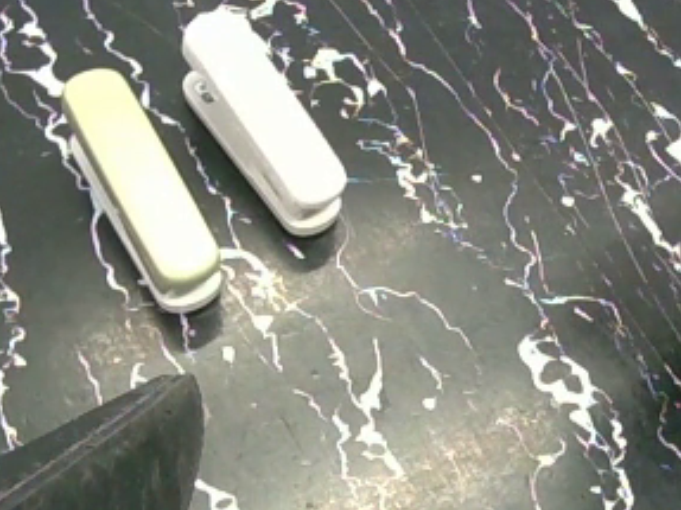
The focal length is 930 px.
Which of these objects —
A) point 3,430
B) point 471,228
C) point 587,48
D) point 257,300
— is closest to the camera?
point 3,430

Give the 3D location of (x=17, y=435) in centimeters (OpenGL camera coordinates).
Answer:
(-12.7, -7.3, -39.1)

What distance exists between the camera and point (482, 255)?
45.3cm

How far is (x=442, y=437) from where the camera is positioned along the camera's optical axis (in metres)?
0.41

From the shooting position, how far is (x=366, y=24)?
0.52 meters

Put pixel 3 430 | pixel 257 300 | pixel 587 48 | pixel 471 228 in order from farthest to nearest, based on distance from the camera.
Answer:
pixel 587 48, pixel 471 228, pixel 257 300, pixel 3 430

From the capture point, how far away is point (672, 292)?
0.45m

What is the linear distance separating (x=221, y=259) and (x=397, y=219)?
0.10 meters

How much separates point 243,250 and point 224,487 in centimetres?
11.1

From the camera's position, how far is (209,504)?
0.38 metres

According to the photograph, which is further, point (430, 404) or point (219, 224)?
point (219, 224)

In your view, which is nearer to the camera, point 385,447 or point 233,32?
point 385,447

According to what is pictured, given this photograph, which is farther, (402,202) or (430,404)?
(402,202)

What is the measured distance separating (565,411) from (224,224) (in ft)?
0.59

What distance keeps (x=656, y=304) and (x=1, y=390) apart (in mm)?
299

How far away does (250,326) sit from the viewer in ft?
1.39

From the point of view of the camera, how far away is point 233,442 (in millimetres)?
397

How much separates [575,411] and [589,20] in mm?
248

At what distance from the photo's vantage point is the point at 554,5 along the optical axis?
54.2cm

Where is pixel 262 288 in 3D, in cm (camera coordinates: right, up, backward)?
(-3.4, -1.5, -43.3)

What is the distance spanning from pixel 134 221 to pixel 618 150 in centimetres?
25.6

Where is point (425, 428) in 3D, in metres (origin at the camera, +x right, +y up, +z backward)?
(0.038, -0.076, -0.407)

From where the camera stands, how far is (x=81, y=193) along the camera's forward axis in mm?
448
